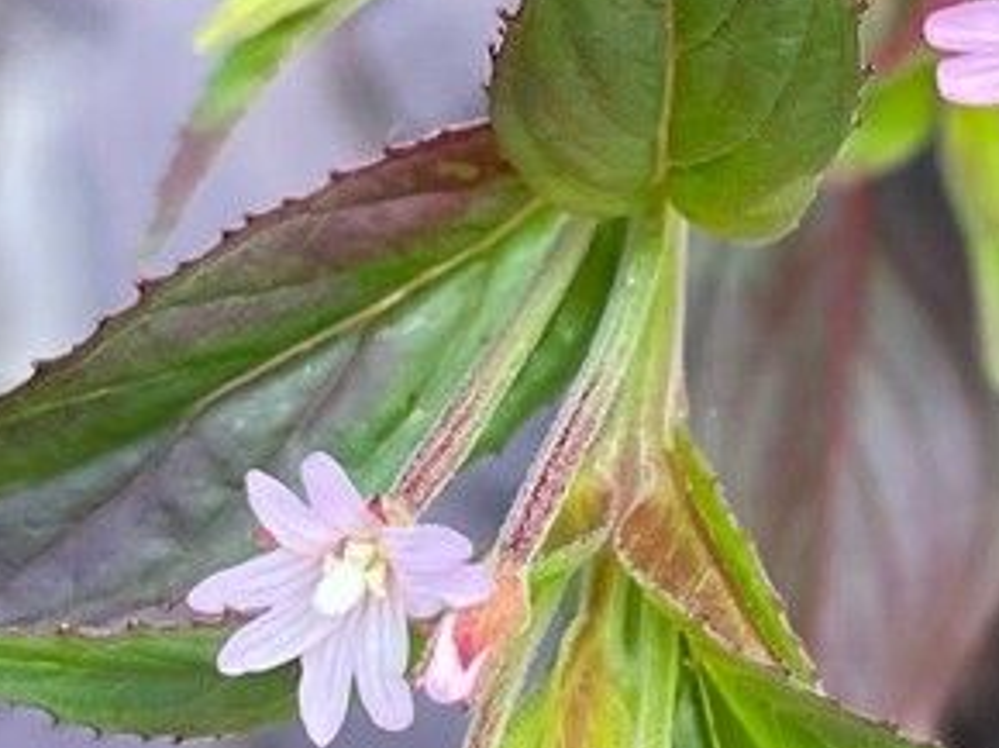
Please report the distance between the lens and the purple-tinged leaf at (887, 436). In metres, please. The depth is 0.157 metres.
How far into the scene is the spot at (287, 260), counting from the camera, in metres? I'd estimate 0.115 metres.
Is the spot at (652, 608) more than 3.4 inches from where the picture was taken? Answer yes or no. Yes
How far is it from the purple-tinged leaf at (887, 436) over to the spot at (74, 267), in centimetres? About 10.2 centimetres, straight-line.
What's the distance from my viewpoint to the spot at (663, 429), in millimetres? Estimated at 118 millimetres.
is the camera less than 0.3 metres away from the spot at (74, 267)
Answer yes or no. Yes
